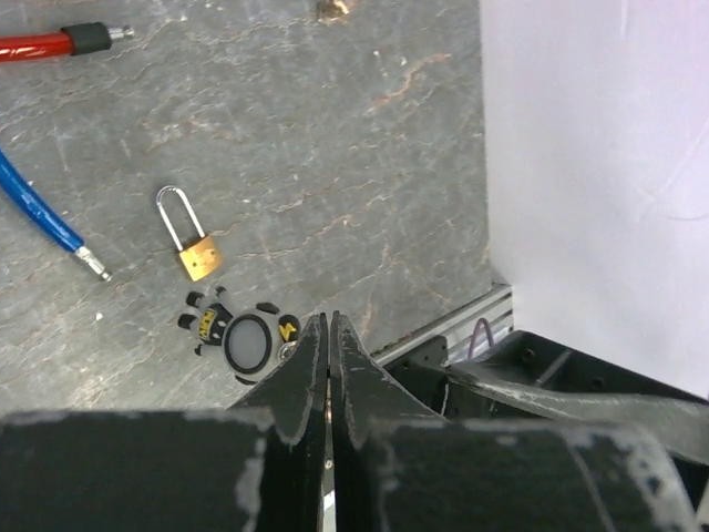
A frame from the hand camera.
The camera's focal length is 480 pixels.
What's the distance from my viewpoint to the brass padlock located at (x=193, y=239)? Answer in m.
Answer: 0.373 metres
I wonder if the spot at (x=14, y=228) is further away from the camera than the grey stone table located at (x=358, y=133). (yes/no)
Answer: no
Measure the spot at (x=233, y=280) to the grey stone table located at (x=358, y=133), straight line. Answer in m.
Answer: 0.210 metres
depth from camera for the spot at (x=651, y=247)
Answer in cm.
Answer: 64.0 centimetres
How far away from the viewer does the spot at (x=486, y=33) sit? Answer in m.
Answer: 0.677 metres
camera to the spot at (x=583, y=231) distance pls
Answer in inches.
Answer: 27.2 inches
